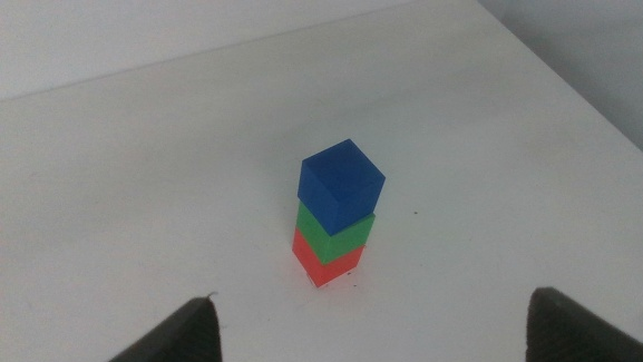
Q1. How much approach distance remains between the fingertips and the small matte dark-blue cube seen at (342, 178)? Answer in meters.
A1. Still 0.284 m.

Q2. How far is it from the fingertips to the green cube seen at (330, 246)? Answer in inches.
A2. I'd put it at 12.8 in.

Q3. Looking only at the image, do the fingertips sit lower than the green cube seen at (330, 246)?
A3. Yes.

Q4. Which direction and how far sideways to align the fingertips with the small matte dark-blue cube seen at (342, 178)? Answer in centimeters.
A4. 1.4 cm to the left, more or less.

